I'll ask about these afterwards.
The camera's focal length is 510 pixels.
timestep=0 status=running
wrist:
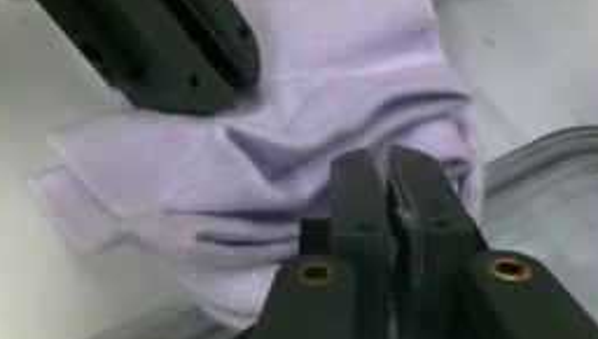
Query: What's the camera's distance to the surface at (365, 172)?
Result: Close to 8.7 centimeters.
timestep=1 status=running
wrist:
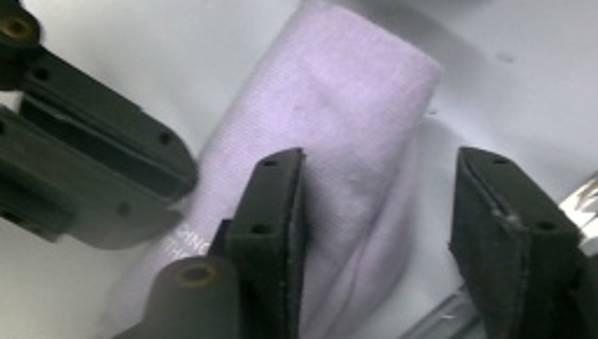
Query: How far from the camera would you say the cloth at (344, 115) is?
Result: Around 9.0 centimeters.
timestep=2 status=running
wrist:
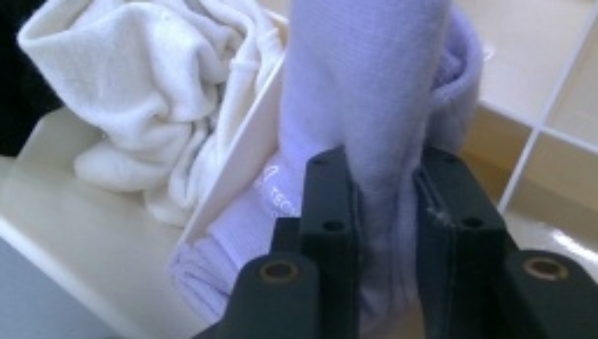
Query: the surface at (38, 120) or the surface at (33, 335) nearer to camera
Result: The surface at (38, 120) sits closer.
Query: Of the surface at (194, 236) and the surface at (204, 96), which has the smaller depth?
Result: the surface at (194, 236)
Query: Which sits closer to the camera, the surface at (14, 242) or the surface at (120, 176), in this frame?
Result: The closer one is the surface at (14, 242).
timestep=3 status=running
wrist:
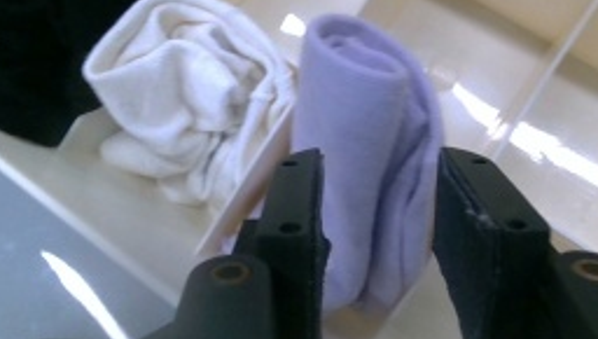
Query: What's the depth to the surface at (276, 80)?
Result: Estimated at 15.2 centimeters.
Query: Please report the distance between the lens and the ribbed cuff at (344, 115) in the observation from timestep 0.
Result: Roughly 10.2 centimeters.
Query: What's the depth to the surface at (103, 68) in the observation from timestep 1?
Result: Maybe 18.9 centimeters.
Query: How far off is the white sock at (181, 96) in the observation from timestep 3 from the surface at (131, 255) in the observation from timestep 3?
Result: ~5.2 centimeters
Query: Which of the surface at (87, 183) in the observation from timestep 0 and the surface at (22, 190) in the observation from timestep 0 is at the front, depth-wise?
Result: The surface at (87, 183) in the observation from timestep 0, by the look of it.
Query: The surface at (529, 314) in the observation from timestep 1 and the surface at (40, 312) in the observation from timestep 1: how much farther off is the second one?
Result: It's 9.1 centimeters deeper.
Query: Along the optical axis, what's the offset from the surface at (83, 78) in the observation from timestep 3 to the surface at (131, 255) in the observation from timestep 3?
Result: Close to -2.5 centimeters.
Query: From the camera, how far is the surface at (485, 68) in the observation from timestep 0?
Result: I'd estimate 14.1 centimeters.
